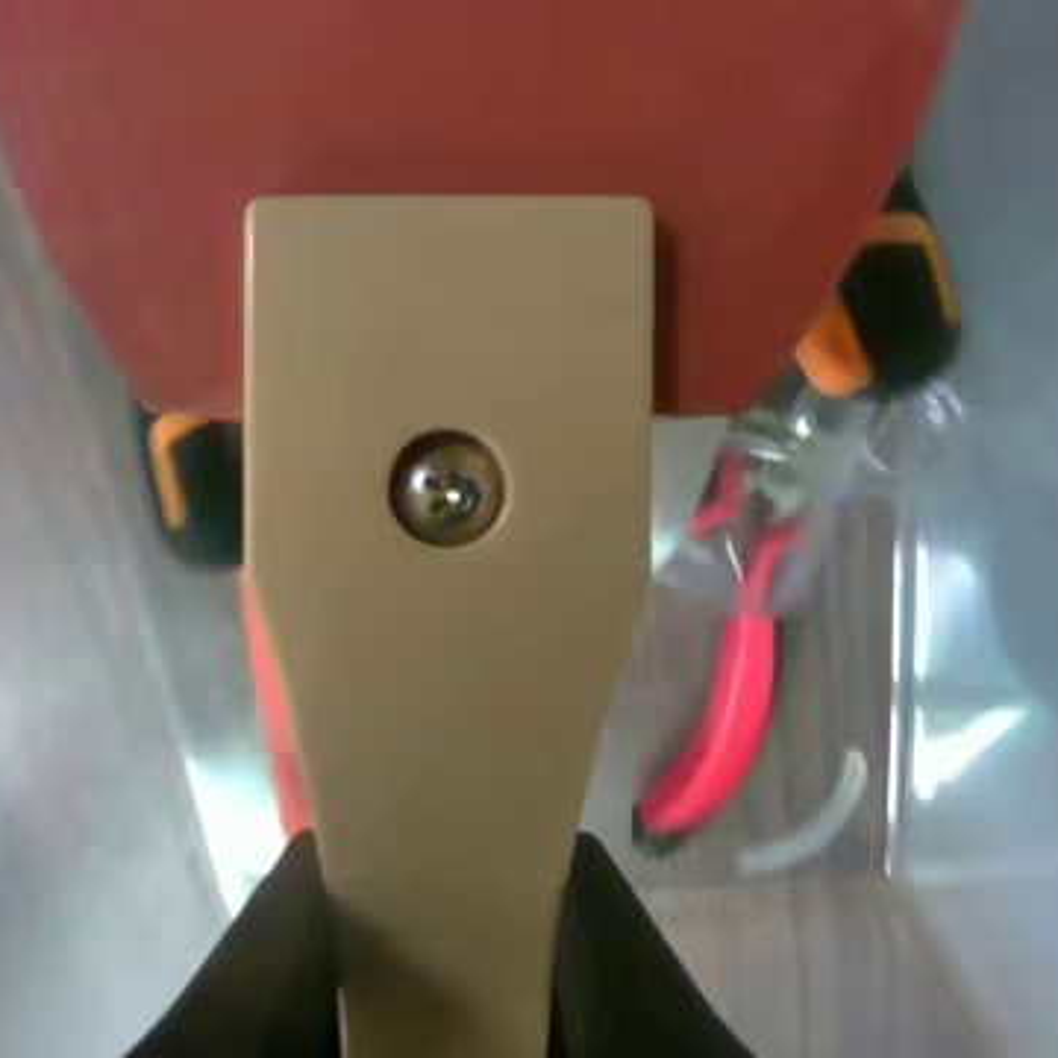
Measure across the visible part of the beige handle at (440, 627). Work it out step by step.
Real span: about 2.9 cm
Edges: (268, 627), (630, 627)
Span in the image = 630 - 268 = 362 px
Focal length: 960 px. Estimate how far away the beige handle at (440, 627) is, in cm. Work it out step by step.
Depth = focal length * real span / span in the image = 960 * 2.9 / 362 = 7.7 cm
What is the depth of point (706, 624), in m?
0.201
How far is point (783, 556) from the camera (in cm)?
19.4
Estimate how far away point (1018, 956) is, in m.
0.226
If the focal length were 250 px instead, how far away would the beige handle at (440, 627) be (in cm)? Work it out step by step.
Depth = focal length * real span / span in the image = 250 * 2.9 / 362 = 2.0 cm
